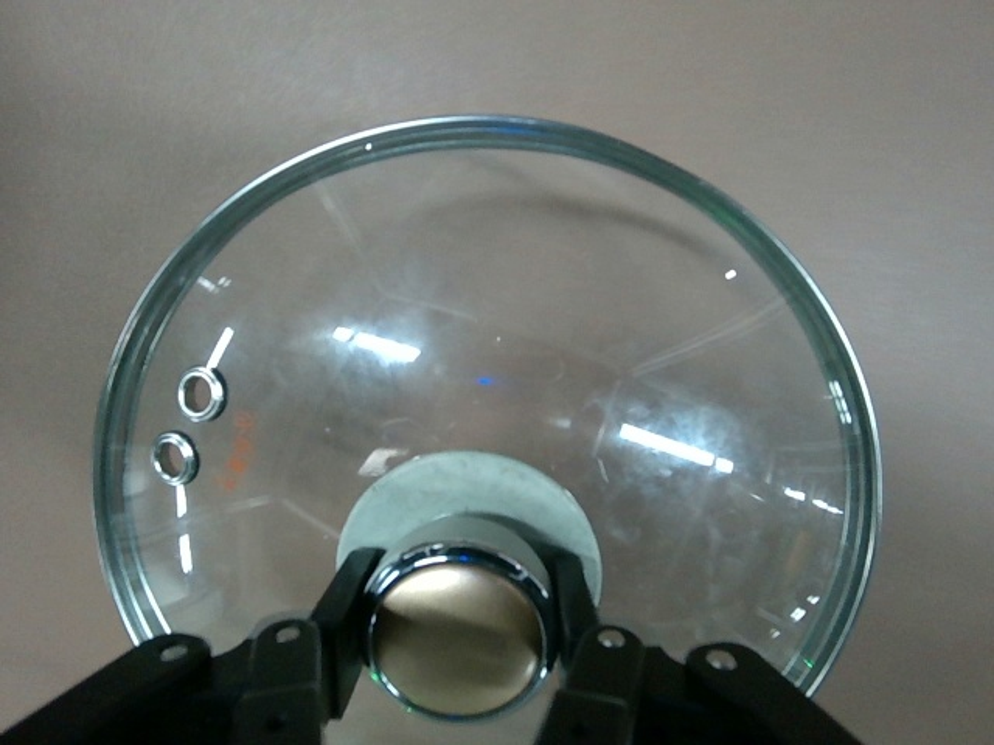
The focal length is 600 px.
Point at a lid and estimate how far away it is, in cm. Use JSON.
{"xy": [446, 291], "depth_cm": 23.7}
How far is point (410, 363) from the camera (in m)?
0.242
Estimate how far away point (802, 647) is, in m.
0.199
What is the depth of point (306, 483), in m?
0.240
